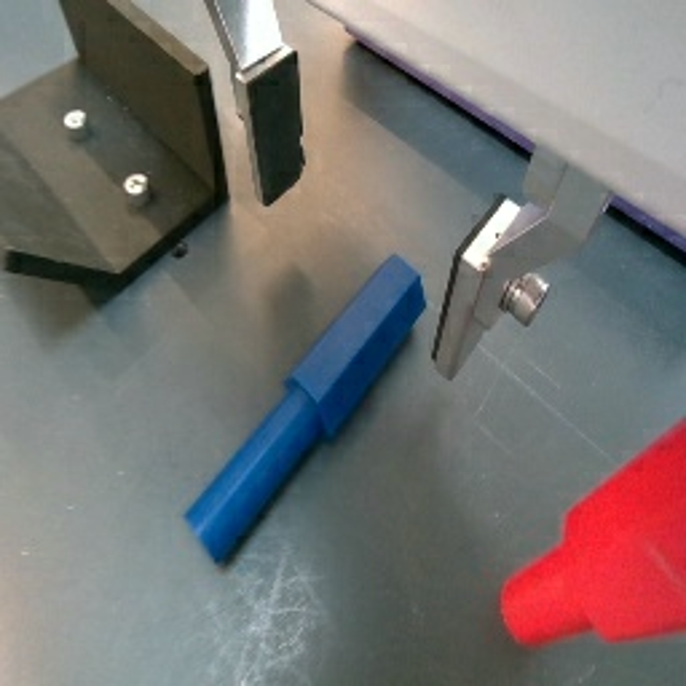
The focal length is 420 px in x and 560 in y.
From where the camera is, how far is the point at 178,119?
17.8 cm

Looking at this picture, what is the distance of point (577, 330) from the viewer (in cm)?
17.0

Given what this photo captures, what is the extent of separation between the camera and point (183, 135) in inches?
7.14

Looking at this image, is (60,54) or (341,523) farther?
(60,54)

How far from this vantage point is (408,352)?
0.534 ft

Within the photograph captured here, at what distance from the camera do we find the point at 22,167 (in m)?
0.18

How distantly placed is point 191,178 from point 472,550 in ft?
0.53

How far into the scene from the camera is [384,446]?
14.6 cm

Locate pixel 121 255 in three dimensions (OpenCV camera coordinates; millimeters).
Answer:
(-87, -26, 169)

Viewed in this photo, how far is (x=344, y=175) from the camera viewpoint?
20.4 cm

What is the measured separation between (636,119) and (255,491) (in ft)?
0.35

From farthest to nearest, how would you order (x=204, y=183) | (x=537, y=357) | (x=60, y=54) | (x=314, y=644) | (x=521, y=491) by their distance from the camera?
1. (x=60, y=54)
2. (x=204, y=183)
3. (x=537, y=357)
4. (x=521, y=491)
5. (x=314, y=644)

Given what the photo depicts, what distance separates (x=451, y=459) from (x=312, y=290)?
0.243ft

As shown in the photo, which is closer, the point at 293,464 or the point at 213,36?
the point at 293,464

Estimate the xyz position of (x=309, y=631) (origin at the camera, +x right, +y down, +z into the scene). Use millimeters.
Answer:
(-8, 63, 121)

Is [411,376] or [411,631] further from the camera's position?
[411,376]

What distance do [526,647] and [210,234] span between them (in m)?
0.16

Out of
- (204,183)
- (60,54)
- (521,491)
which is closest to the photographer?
(521,491)

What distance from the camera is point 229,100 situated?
226 mm

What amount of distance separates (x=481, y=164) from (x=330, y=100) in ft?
0.28

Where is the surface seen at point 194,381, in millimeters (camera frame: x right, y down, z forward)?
(-52, 11, 154)

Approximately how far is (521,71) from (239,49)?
0.11 metres

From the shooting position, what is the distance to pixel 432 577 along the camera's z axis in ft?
0.42
